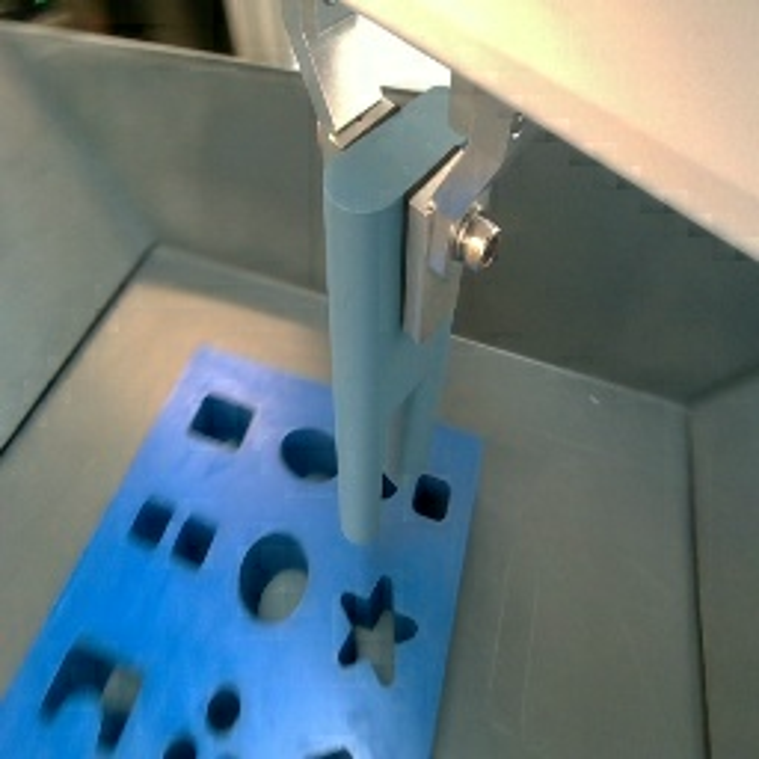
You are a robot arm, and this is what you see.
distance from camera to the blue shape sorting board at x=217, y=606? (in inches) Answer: 10.6 inches
